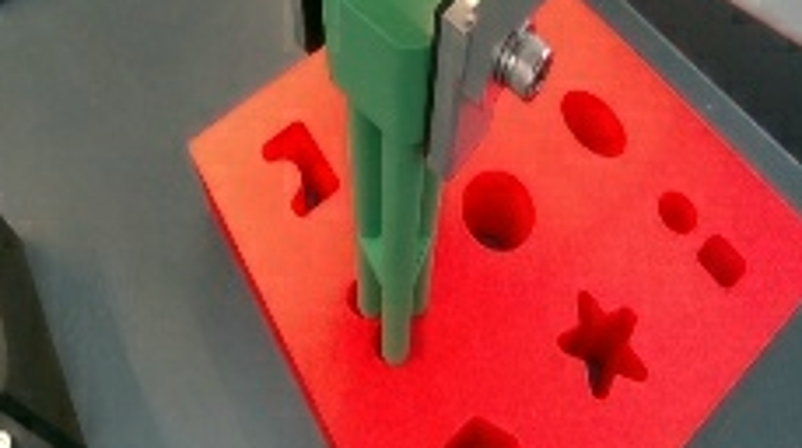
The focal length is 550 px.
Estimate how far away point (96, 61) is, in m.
0.387
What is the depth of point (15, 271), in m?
0.293
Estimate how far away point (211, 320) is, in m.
0.303
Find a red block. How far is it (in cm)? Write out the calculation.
Location: (607, 267)
Edges: (308, 402), (759, 176)
Span in the image = sqrt((759 - 308)^2 + (402 - 176)^2) = 504 px
Physical span: about 23.6 cm
Distance from the camera = focal length * physical span / span in the image = 550 * 23.6 / 504 = 25.8 cm
